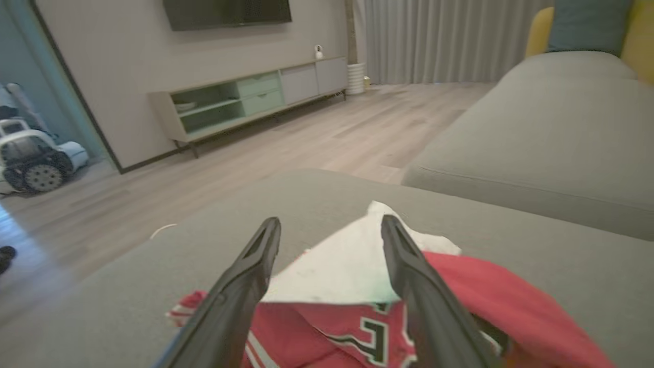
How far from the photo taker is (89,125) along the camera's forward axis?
5.563 feet

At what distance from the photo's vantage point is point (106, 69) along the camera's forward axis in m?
1.64

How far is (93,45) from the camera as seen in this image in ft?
5.10

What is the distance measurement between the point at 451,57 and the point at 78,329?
388.7 cm

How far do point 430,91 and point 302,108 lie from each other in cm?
151.3

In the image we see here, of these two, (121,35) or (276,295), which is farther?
(121,35)

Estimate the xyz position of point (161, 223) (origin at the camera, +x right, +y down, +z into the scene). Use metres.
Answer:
(-0.780, 0.084, 1.171)

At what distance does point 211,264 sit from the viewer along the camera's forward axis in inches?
12.21

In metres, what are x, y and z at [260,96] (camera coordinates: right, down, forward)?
(-0.586, -0.951, 2.198)

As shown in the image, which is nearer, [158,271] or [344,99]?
[158,271]

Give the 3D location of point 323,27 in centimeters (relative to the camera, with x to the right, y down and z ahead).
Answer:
(-5.2, -211.1, 294.2)

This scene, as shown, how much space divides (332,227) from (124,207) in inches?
60.52

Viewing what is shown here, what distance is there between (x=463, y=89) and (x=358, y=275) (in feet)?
10.62

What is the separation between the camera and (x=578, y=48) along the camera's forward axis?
1.69 m

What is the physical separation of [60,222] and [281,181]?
162.8 cm

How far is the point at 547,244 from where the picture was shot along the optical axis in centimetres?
25.5

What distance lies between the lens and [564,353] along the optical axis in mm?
125

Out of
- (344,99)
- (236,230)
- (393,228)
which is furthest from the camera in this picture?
(344,99)

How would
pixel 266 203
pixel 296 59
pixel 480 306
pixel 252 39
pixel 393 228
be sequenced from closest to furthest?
pixel 393 228 < pixel 480 306 < pixel 266 203 < pixel 252 39 < pixel 296 59

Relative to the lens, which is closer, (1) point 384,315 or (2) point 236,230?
(1) point 384,315

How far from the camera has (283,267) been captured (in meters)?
0.28

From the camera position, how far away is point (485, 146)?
0.53 m

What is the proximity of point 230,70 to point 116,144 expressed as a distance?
1.14m
